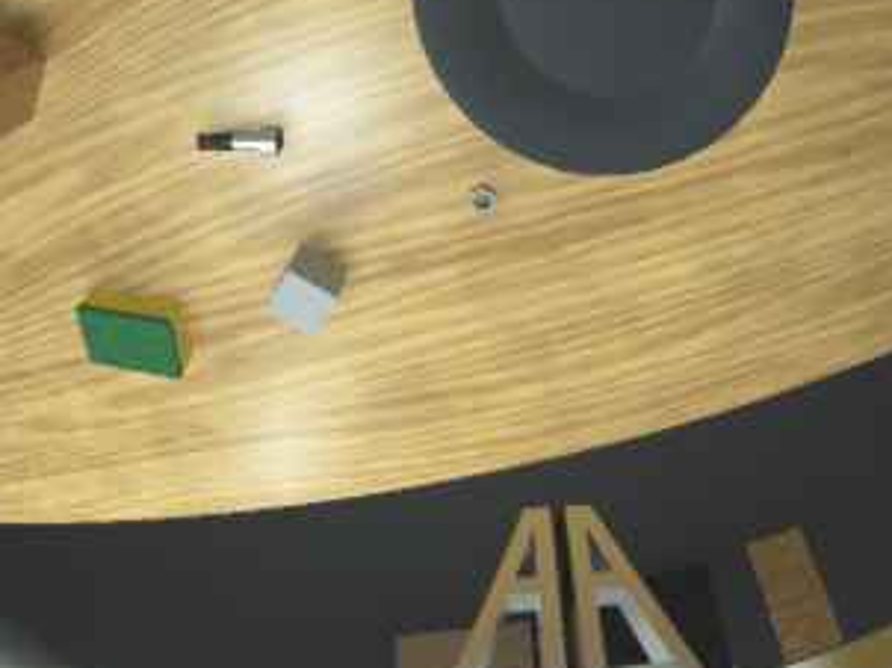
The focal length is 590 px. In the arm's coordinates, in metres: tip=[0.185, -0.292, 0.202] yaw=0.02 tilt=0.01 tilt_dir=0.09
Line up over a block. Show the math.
Block: pixel (308, 291)
Where the gripper would land: (493, 93)
Error right in the image: about -0.122 m
Error up in the image: about -0.112 m
Image right, in the arm's axes = (cos(yaw), sin(yaw)) = (cos(0.02), sin(0.02)) = (1.000, 0.020)
Image up, in the arm's axes = (-sin(yaw), cos(yaw)) = (-0.020, 1.000)
Move = error right * image right + error up * image up = -0.122 * (1.000, 0.020) + (-0.112) * (-0.020, 1.000) = (-0.120, -0.114) m
New position = tip + move = (0.185, -0.292) + (-0.120, -0.114) = (0.065, -0.406) m
Length of the move = sqrt((-0.120)^2 + (-0.114)^2) = 0.166 m
Lined up to begin with (within 0.02 m)? 0.166 >= 0.02, so no
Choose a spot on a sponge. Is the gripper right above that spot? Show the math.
Sponge: pixel (134, 332)
Where the gripper would land: (493, 93)
Error right in the image: about -0.274 m
Error up in the image: about -0.148 m
Image right, in the arm's axes = (cos(yaw), sin(yaw)) = (cos(0.02), sin(0.02)) = (1.000, 0.020)
Image up, in the arm's axes = (-sin(yaw), cos(yaw)) = (-0.020, 1.000)
Move = error right * image right + error up * image up = -0.274 * (1.000, 0.020) + (-0.148) * (-0.020, 1.000) = (-0.271, -0.153) m
New position = tip + move = (0.185, -0.292) + (-0.271, -0.153) = (-0.086, -0.445) m
Length of the move = sqrt((-0.271)^2 + (-0.153)^2) = 0.311 m
Lined up (within 0.02 m)? 0.311 >= 0.02, so no
